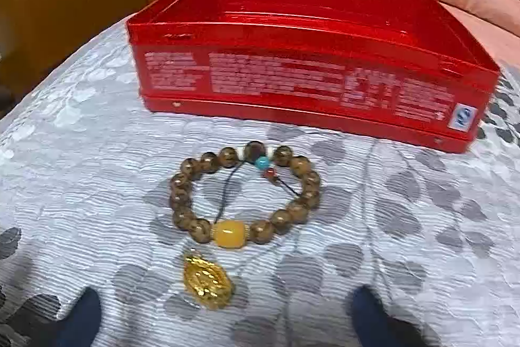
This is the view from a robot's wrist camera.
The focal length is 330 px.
Prompt: Which way must the red plastic tray at (357, 53) move to be centred horizontally in the photo, right or left?
Response: left

Prompt: To place the red plastic tray at (357, 53) at the gold pendant, which direction across the image would it travel, left or right?
Response: left

Prompt: Seen from the wrist camera, is moving the yellow round bead toward the red plastic tray at (357, 53) a move to the right or to the left?
Response: right

Prompt: In this photo, which way must the yellow round bead travel vertically to reach the red plastic tray at (357, 53): up or down?
Response: up

Prompt: With fingers that open to 0.7 cm, is the gold pendant narrow enough for the gripper to close around it?
Response: no

Prompt: The red plastic tray at (357, 53) remains still. In the picture, must the gold pendant travel down or up to get to it?
Response: up

